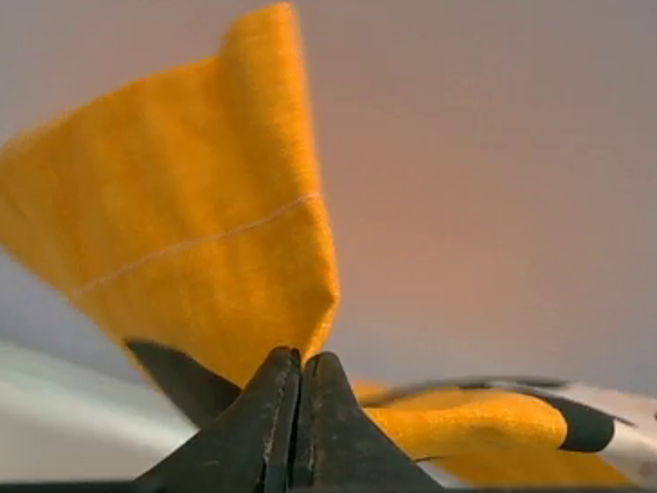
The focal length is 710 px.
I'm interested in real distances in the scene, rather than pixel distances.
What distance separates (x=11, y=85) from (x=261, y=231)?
341 mm

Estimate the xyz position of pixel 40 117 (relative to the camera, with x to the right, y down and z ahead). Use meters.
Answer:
(-0.189, -0.084, 0.468)

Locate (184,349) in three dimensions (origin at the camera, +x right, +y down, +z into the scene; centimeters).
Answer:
(-3.7, 2.7, 18.2)

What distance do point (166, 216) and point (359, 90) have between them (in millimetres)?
307

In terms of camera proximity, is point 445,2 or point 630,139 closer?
point 445,2

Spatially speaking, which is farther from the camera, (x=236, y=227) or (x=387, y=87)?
(x=387, y=87)

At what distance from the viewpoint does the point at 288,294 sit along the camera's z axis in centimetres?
17.8

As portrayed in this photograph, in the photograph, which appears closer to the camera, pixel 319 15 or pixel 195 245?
pixel 195 245

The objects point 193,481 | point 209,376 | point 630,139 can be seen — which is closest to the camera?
point 193,481

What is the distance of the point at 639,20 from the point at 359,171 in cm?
20.6

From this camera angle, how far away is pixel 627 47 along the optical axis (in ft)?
1.511

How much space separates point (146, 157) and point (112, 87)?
29.3 centimetres

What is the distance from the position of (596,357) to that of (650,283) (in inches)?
4.10

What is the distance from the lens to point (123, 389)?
66.6cm

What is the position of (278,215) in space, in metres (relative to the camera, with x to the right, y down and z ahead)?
(-0.013, -0.008, 0.182)

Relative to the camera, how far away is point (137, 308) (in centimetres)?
18.7

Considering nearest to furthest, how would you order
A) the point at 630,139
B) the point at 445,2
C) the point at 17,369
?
the point at 445,2
the point at 630,139
the point at 17,369

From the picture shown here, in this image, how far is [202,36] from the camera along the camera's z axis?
1.441ft

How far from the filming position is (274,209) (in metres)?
0.182

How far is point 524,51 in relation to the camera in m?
0.458

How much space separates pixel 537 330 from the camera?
652 mm

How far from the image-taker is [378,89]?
1.545ft

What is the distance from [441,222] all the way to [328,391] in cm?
44.9
